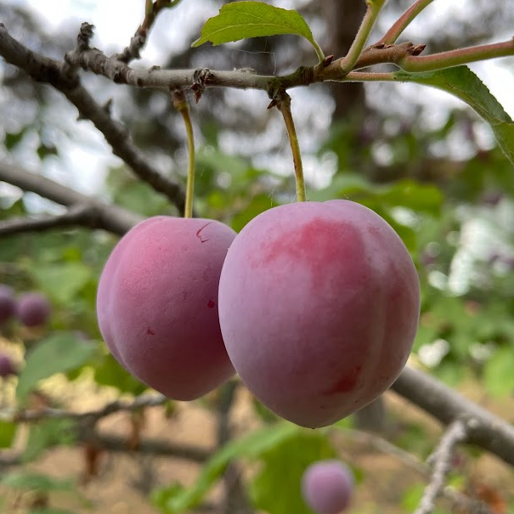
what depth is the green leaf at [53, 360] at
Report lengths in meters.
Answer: 0.437 meters.
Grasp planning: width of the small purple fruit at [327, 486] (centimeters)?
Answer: 3.3 centimeters.
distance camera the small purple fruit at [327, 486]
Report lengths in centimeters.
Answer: 51.0 centimeters.
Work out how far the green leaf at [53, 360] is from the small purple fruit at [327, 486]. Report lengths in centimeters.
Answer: 19.5 centimeters.
